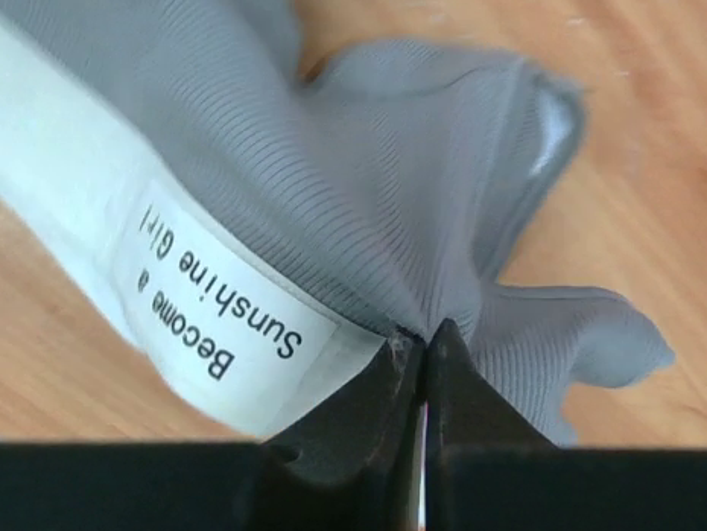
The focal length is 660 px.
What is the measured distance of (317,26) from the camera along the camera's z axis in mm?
234

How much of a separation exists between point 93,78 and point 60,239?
4.6 cm

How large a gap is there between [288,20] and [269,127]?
0.238 feet

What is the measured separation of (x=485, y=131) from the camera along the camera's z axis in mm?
224

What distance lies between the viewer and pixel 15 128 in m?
0.199

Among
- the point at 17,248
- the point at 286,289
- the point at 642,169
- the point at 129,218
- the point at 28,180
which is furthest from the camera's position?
the point at 642,169

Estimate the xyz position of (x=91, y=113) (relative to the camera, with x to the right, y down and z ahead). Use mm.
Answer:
(-70, -42, 190)

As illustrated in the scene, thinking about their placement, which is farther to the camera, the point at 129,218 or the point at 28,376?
the point at 28,376

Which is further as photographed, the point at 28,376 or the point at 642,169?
the point at 642,169

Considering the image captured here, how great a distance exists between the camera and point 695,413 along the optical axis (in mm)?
283

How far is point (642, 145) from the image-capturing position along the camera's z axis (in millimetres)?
262

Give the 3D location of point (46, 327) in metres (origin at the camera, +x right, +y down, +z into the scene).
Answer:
(-0.099, 0.020, 0.232)

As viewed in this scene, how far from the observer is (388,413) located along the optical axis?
9.1 cm

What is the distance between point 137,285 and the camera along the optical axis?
167mm

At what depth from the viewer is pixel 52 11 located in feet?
0.644

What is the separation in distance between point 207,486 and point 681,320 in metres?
0.287

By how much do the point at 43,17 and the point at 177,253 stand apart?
9.0 centimetres

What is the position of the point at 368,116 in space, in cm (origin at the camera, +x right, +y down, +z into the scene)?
(0.6, -5.1, 22.2)

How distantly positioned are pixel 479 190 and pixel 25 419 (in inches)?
6.71

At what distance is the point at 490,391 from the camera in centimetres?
9.8

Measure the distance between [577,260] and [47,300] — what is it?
0.640 ft

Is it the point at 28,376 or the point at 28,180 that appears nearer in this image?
the point at 28,180

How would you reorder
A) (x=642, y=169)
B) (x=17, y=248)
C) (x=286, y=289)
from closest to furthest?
(x=286, y=289)
(x=17, y=248)
(x=642, y=169)
